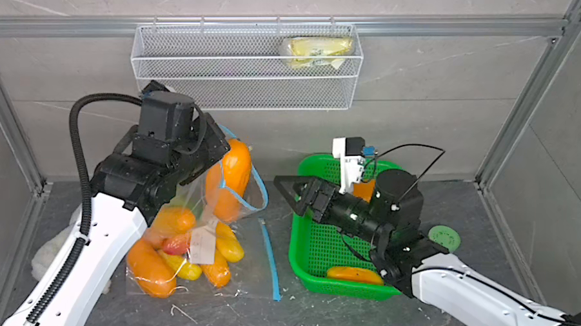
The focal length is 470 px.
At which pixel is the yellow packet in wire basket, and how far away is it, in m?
(296, 46), 0.873 m
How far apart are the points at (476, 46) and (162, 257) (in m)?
0.80
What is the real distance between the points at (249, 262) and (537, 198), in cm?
67.9
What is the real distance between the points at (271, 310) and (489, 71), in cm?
70.6
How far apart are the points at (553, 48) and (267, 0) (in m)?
0.60
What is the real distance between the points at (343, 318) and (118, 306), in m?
0.47
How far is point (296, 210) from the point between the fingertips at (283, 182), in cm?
9.2
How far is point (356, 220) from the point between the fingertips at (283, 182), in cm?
14.9
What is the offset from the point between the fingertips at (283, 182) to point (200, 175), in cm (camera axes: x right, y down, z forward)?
-13.4, -0.3, -10.2
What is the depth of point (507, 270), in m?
1.06
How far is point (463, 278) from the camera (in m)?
0.59
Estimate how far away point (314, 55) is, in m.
0.87
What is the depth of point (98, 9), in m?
0.93
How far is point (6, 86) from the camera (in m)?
1.06
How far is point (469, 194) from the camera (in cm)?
121.1
